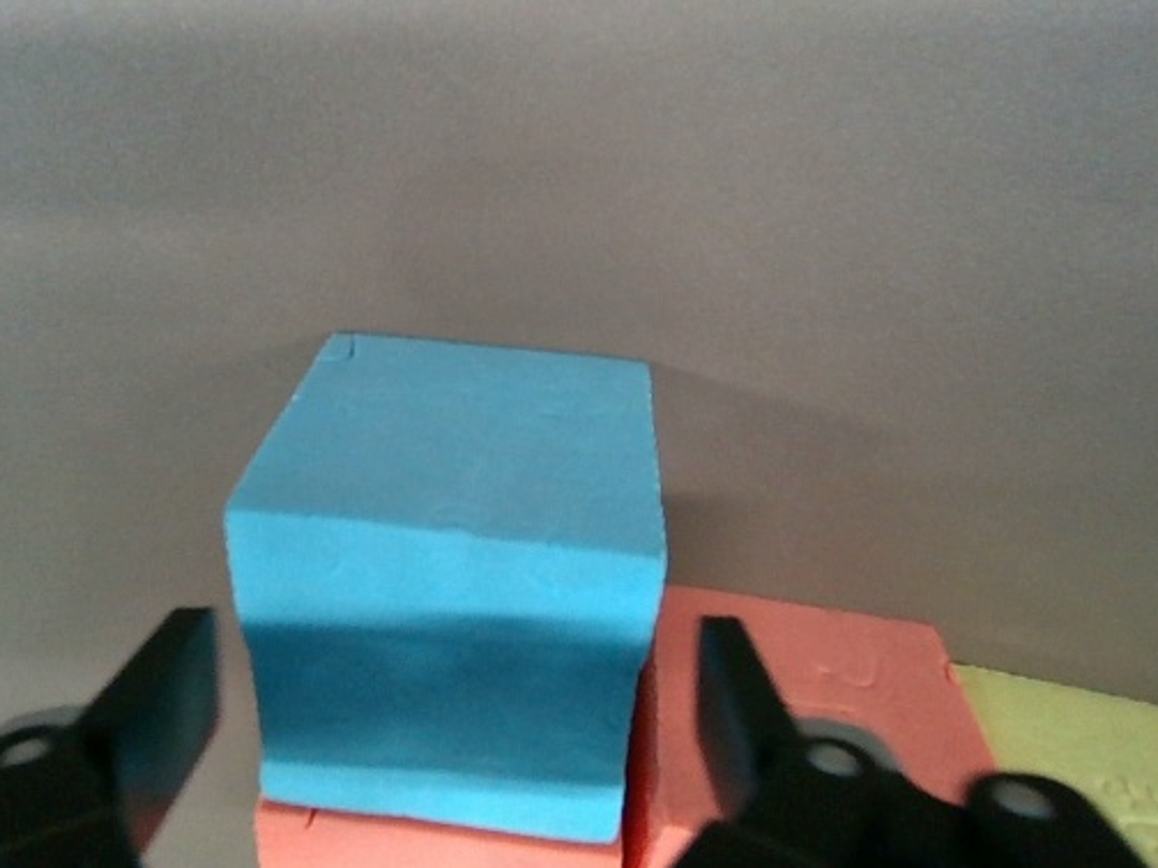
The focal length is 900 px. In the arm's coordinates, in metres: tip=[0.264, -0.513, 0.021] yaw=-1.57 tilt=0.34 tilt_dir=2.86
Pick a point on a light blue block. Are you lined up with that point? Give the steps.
Light blue block: pixel (447, 521)
Spot straight below the gripper: (457, 667)
Offset right in the picture ≈ 0.004 m
Offset up in the picture ≈ 0.051 m
Picture right, in the arm's axes = (cos(yaw), sin(yaw)) = (cos(-1.57), sin(-1.57)) = (0.001, -1.000)
Picture up, in the arm's axes = (-sin(yaw), cos(yaw)) = (1.000, 0.001)
Move = offset right × picture right + offset up × picture up = 0.004 × (0.001, -1.000) + 0.051 × (1.000, 0.001) = (0.051, -0.004) m
New position = tip + move = (0.264, -0.513) + (0.051, -0.004) = (0.315, -0.517) m
Length of the move = √(0.051² + (-0.004)²) = 0.051 m
Lined up (within 0.02 m)? 0.051 ≥ 0.02, so no
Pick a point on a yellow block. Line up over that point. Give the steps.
Yellow block: pixel (1147, 763)
Spot straight below the gripper: (457, 667)
Offset right in the picture ≈ 0.135 m
Offset up in the picture ≈ -0.029 m
Picture right, in the arm's axes = (cos(yaw), sin(yaw)) = (cos(-1.57), sin(-1.57)) = (0.001, -1.000)
Picture up, in the arm's axes = (-sin(yaw), cos(yaw)) = (1.000, 0.001)
Move = offset right × picture right + offset up × picture up = 0.135 × (0.001, -1.000) + (-0.029) × (1.000, 0.001) = (-0.029, -0.135) m
New position = tip + move = (0.264, -0.513) + (-0.029, -0.135) = (0.235, -0.648) m
Length of the move = √((-0.029)² + (-0.135)²) = 0.138 m
Lined up before moving (within 0.02 m)? 0.138 ≥ 0.02, so no
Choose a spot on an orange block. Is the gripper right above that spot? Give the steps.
Orange block: pixel (878, 675)
Spot straight below the gripper: (457, 667)
Offset right in the picture ≈ 0.080 m
Offset up in the picture ≈ -0.011 m
Picture right, in the arm's axes = (cos(yaw), sin(yaw)) = (cos(-1.57), sin(-1.57)) = (0.001, -1.000)
Picture up, in the arm's axes = (-sin(yaw), cos(yaw)) = (1.000, 0.001)
Move = offset right × picture right + offset up × picture up = 0.080 × (0.001, -1.000) + (-0.011) × (1.000, 0.001) = (-0.011, -0.080) m
New position = tip + move = (0.264, -0.513) + (-0.011, -0.080) = (0.253, -0.593) m
Length of the move = √((-0.011)² + (-0.080)²) = 0.081 m
Lined up (within 0.02 m)? 0.081 ≥ 0.02, so no
